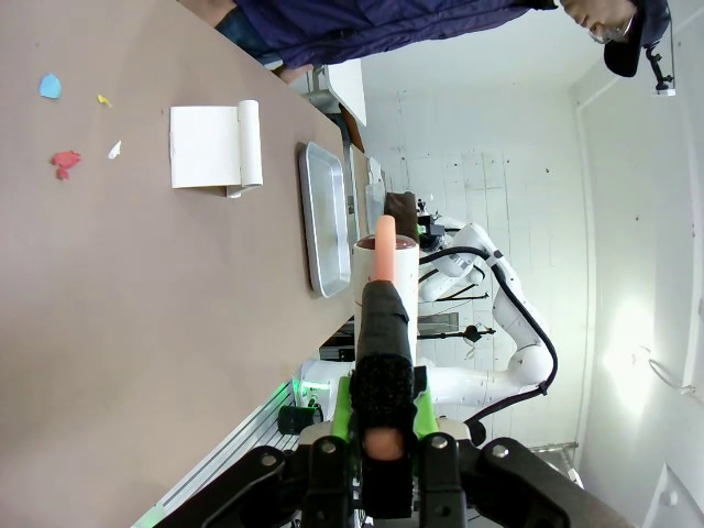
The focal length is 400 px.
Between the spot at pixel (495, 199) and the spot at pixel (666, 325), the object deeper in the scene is the spot at pixel (495, 199).
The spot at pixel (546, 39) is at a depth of 2.40 m.
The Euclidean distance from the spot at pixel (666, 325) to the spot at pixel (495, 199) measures 1.95 m.
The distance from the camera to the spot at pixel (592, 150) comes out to 3.04 m.
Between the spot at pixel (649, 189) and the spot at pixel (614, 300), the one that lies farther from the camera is the spot at pixel (614, 300).
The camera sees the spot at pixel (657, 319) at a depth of 2.13 m.
